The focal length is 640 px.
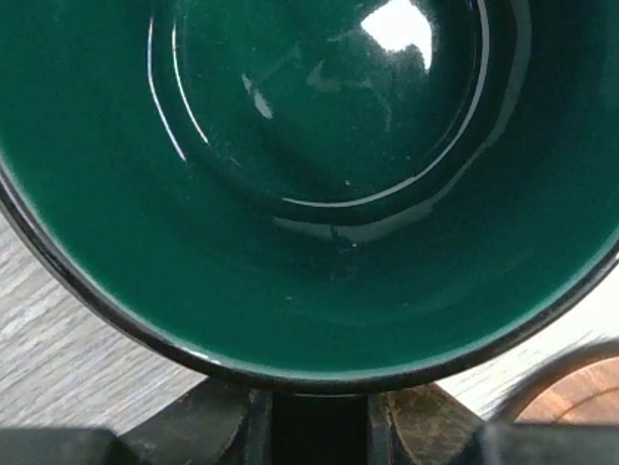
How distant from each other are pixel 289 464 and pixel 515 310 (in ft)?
0.152

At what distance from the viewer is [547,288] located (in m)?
0.084

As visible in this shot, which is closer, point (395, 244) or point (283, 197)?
point (395, 244)

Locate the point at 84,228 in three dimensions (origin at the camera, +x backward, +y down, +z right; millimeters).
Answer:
(-88, -1, -31)

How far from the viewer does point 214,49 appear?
0.149 metres

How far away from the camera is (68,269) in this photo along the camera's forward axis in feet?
0.265

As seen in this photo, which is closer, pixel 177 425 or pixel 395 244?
pixel 177 425

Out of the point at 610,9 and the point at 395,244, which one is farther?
the point at 395,244

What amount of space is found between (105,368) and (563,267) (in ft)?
0.488

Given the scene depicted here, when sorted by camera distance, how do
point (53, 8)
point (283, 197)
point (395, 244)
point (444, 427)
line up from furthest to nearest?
point (283, 197)
point (395, 244)
point (53, 8)
point (444, 427)

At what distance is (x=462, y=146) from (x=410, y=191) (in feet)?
0.051

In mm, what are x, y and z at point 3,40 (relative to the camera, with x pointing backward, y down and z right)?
(-88, -26, -41)

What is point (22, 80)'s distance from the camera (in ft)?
0.299

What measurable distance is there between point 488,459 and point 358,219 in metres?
0.114

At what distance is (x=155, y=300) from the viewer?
87 millimetres

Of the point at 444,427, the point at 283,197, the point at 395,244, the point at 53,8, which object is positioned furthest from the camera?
the point at 283,197

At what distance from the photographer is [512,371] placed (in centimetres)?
18.6

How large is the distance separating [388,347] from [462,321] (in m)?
0.011

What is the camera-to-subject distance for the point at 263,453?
89mm

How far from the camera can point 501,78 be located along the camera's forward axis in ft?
0.451

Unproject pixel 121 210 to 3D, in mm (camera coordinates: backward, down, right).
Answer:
(-101, -3, -29)

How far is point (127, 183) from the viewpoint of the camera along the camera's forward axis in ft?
0.355

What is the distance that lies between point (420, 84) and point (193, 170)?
56 millimetres
